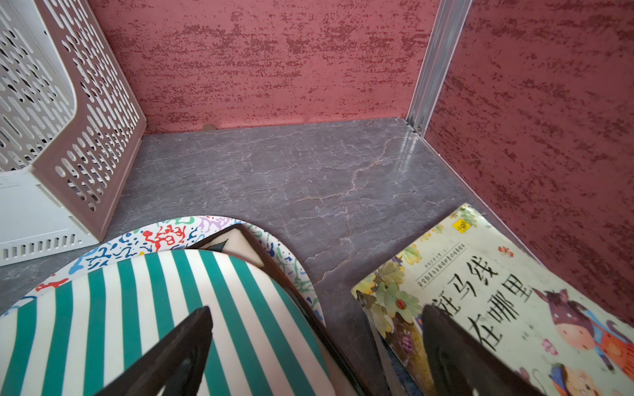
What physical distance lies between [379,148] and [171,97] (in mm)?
363

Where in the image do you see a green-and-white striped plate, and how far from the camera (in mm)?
(137, 309), 163 mm

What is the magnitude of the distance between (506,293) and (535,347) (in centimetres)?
3.6

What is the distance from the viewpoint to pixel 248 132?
0.389 meters

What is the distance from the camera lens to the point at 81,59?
0.258 meters

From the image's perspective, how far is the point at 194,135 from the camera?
37.9cm

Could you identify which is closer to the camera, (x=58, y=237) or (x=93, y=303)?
(x=93, y=303)

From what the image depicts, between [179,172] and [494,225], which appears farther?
[179,172]

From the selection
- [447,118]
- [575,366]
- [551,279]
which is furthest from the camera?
[447,118]

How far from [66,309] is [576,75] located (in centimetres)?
49.5

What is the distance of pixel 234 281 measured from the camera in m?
0.176

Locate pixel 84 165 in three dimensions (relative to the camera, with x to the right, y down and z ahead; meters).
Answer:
(-0.236, -0.028, 0.229)

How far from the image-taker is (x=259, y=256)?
7.70 inches

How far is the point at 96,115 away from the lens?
263 mm

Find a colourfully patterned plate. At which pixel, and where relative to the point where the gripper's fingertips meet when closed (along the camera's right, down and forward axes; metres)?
[164, 236], offset (-0.153, -0.010, 0.133)

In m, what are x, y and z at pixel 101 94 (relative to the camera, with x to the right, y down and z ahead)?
(-0.267, -0.117, 0.279)

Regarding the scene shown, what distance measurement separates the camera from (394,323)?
15.6 centimetres

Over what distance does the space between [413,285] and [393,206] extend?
0.362 ft

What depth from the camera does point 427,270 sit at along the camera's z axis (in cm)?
18.9
